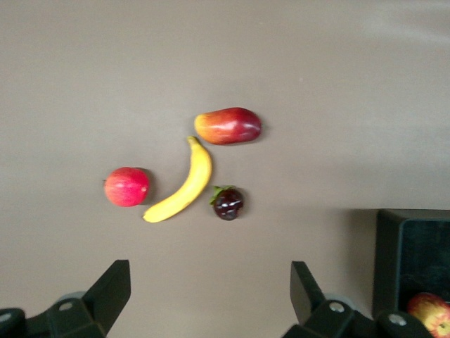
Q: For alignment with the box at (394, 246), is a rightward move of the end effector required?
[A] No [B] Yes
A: B
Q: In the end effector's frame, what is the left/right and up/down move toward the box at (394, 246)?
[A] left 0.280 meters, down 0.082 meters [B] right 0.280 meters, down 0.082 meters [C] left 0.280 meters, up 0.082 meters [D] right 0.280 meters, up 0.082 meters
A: B
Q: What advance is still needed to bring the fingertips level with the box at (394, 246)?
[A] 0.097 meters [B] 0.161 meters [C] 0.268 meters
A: C
